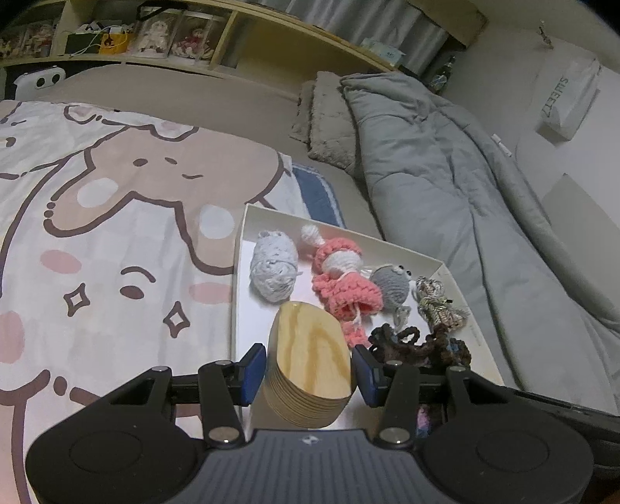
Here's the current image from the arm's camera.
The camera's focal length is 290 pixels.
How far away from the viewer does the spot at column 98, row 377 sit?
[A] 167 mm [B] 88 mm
A
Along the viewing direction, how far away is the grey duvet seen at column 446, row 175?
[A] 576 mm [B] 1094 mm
A
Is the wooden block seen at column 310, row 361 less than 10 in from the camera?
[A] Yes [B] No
A
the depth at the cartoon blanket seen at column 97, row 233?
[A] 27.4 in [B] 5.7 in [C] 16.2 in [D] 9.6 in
D
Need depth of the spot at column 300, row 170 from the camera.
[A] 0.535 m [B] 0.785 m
A
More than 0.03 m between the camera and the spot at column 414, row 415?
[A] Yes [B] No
A
